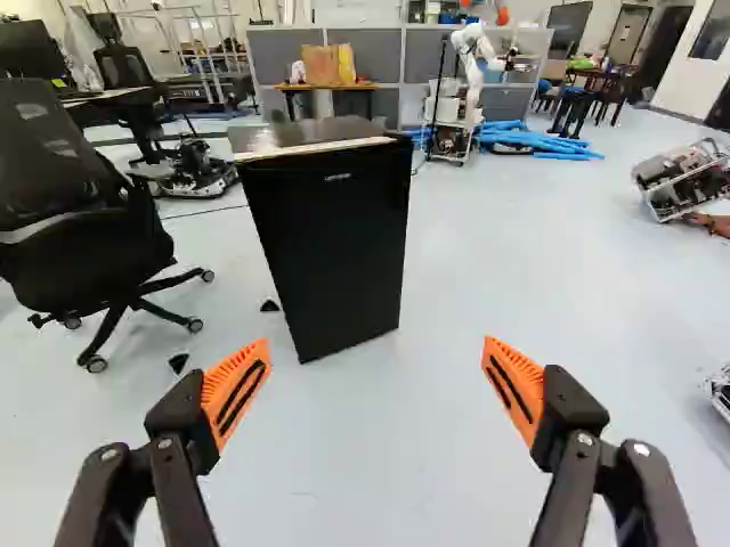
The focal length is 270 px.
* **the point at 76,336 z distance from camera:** 47.4 inches
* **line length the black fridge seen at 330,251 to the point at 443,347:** 25.9 inches
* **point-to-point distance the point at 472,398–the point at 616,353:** 27.9 inches
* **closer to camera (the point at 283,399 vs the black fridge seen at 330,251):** The black fridge seen at 330,251
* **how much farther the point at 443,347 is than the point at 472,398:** 6.7 inches
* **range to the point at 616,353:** 45.3 inches
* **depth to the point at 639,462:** 3.7 inches
